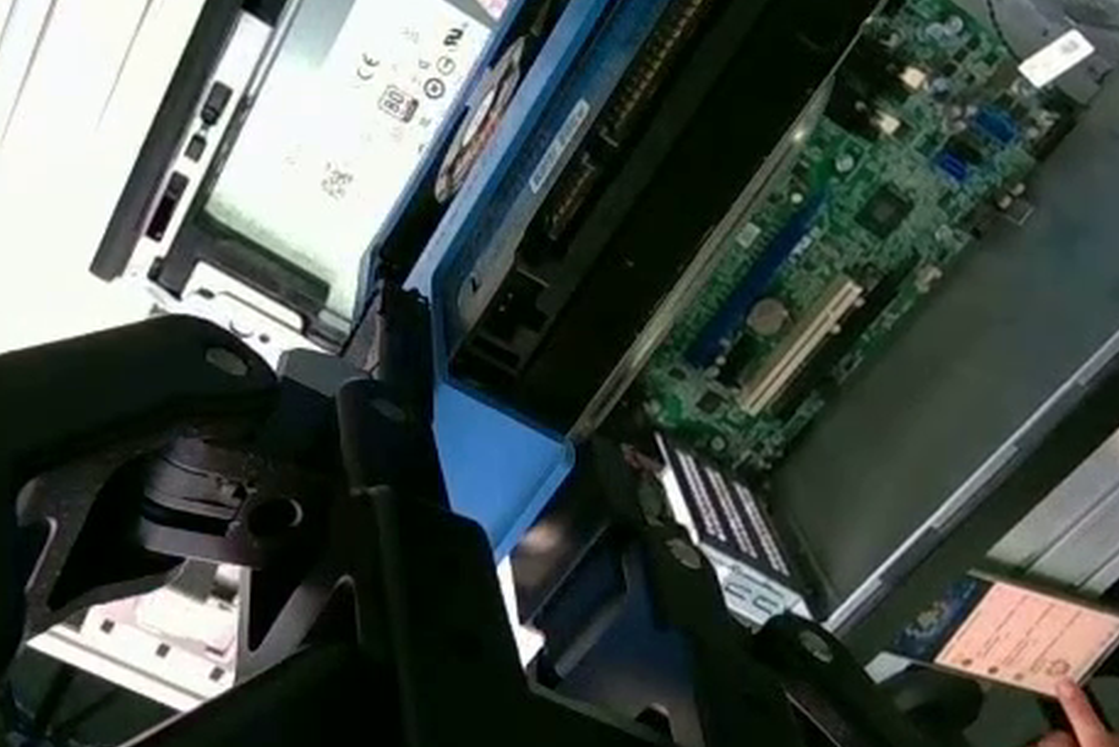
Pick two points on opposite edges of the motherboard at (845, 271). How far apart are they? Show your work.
True size ≈ 24.1 cm
Edges: (722, 461), (997, 38)
Size in pixels = √((997 − 722)² + (461 − 38)²) = 505 px
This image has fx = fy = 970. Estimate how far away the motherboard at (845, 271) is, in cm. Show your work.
Depth = focal length × true size / size in pixels = 970 × 24.1 / 505 = 46.3 cm
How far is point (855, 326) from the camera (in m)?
0.51
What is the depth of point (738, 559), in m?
0.45
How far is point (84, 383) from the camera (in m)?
0.09
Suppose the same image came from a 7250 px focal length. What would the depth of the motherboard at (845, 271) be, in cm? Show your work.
Depth = focal length × true size / size in pixels = 7250 × 24.1 / 505 = 346.0 cm
